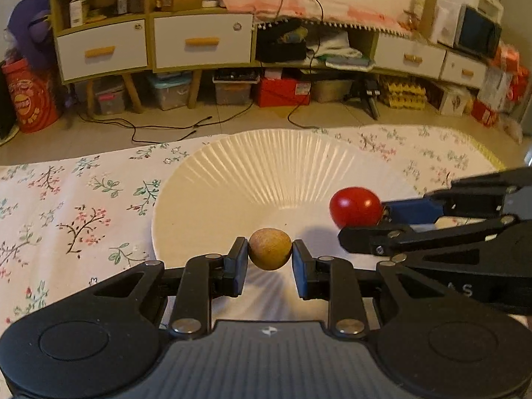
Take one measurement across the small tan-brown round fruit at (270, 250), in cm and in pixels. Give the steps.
Physical size ~ 2.3 cm
Opposite edges: (270, 228), (270, 270)
Size in pixels = 270 - 228 = 42 px
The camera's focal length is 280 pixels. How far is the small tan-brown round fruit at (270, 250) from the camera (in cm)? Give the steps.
Depth = focal length * physical size / size in pixels = 280 * 2.3 / 42 = 15.3 cm
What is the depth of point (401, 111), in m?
1.272
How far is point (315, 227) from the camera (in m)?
0.228
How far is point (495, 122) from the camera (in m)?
1.382
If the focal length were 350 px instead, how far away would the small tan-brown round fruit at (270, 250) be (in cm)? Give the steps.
Depth = focal length * physical size / size in pixels = 350 * 2.3 / 42 = 19.2 cm
